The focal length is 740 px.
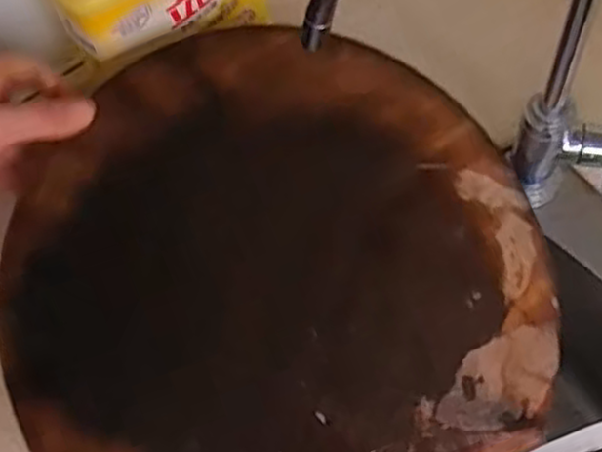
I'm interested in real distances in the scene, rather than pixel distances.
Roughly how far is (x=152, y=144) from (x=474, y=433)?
0.933 feet

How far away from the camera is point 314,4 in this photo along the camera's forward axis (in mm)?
416

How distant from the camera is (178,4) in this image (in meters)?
0.498

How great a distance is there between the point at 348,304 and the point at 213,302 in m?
0.091

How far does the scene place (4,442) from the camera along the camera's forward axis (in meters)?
0.523

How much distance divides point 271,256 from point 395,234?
0.284ft

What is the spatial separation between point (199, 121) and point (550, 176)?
0.904ft

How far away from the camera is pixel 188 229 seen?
0.459 meters

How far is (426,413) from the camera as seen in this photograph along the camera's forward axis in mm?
487

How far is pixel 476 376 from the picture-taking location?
1.651 ft

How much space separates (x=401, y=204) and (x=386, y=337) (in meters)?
0.090

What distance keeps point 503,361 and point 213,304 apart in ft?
0.680

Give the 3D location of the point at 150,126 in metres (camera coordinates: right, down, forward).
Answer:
(-0.090, -0.057, 0.451)

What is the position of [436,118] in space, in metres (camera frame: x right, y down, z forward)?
(0.094, -0.072, 0.532)

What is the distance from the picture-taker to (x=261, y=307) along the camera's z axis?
484mm

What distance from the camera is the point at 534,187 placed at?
57.7 centimetres

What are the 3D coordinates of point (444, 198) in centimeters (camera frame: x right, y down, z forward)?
(9.9, -1.7, 51.8)

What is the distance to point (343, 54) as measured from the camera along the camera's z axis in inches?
20.30
